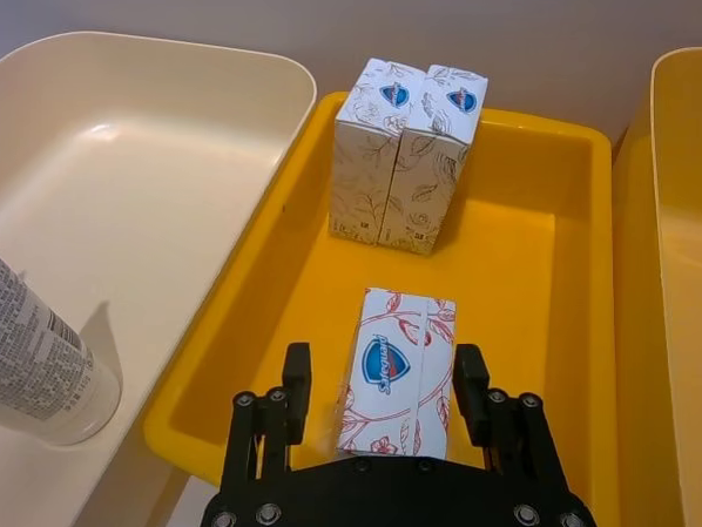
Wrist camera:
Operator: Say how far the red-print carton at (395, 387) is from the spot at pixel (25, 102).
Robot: 376 millimeters.
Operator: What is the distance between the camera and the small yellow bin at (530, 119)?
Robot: 284 millimeters.
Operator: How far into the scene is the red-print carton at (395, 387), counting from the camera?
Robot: 152 millimeters.
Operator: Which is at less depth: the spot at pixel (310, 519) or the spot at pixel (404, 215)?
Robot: The spot at pixel (310, 519).
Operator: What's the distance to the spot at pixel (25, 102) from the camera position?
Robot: 358 millimeters.
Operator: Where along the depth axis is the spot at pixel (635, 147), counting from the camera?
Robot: 230 millimeters.
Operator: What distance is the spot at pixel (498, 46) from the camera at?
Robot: 276 millimeters.
